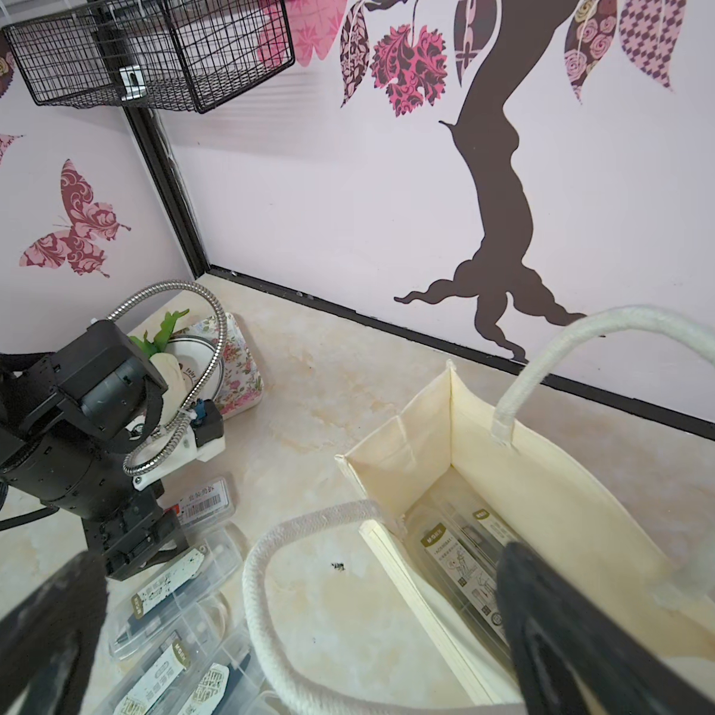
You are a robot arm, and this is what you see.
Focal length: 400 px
<question>Would a straight-line move of 10 centimeters from the gripper's fingertips be enough to reach the case at 462,544? (yes/no)</question>
<answer>no</answer>
<question>right or left: the cream canvas bag at 547,472 position relative to gripper in the photo?</question>
<answer>right</answer>
